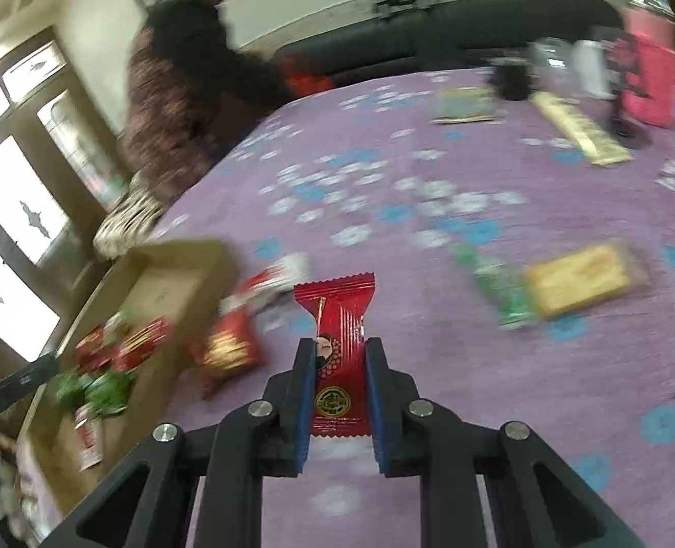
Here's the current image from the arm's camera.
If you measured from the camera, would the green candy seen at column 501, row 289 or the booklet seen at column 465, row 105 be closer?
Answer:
The green candy, it seems.
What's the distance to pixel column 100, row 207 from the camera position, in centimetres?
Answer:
Maybe 241cm.
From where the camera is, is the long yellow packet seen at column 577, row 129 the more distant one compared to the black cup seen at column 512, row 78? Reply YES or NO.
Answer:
NO.
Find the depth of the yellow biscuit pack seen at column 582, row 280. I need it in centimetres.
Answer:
15cm.
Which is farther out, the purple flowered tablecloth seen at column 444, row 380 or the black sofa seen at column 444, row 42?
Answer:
The black sofa is the farther one.
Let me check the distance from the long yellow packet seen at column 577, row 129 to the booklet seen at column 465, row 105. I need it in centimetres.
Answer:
I get 16cm.
